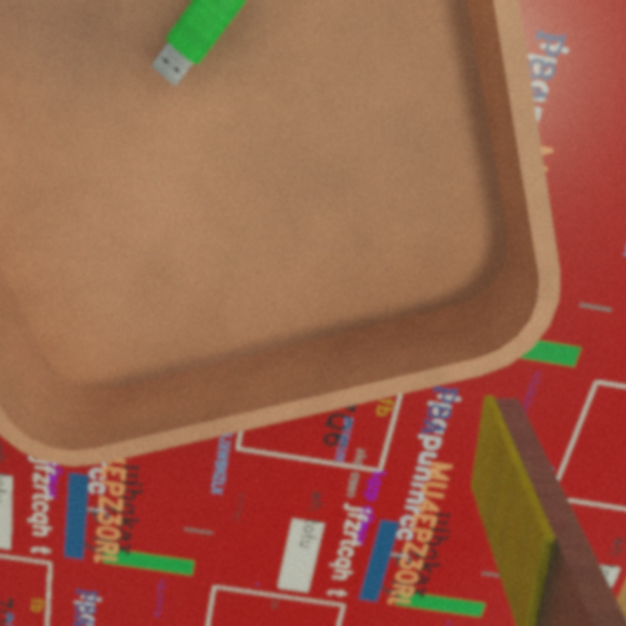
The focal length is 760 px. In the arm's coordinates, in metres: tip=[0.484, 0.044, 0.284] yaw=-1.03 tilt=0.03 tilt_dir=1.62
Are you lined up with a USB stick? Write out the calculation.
USB stick: pixel (193, 35)
Where the gripper would land: (283, 111)
Error right in the picture ≈ -0.034 m
Error up in the picture ≈ 0.030 m
Picture right, in the arm's axes = (cos(yaw), sin(yaw)) = (cos(-1.03), sin(-1.03)) = (0.515, -0.857)
Picture up, in the arm's axes = (-sin(yaw), cos(yaw)) = (0.857, 0.515)
Move = error right × picture right + error up × picture up = -0.034 × (0.515, -0.857) + 0.030 × (0.857, 0.515) = (0.008, 0.045) m
Goal = tip + move = (0.484, 0.044) + (0.008, 0.045) = (0.492, 0.089) m
Length of the move = √(0.008² + 0.045²) = 0.046 m
Lined up (within 0.02 m)? 0.046 ≥ 0.02, so no
